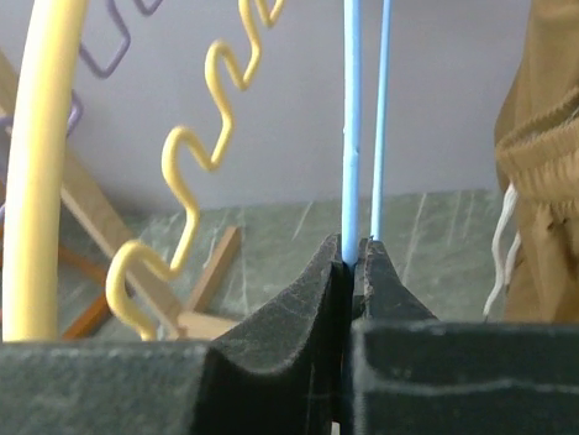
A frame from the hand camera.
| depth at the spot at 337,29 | 52 cm. |
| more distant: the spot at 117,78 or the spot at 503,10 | The spot at 117,78. |
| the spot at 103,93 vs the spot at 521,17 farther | The spot at 103,93. |
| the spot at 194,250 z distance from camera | 71 cm. |
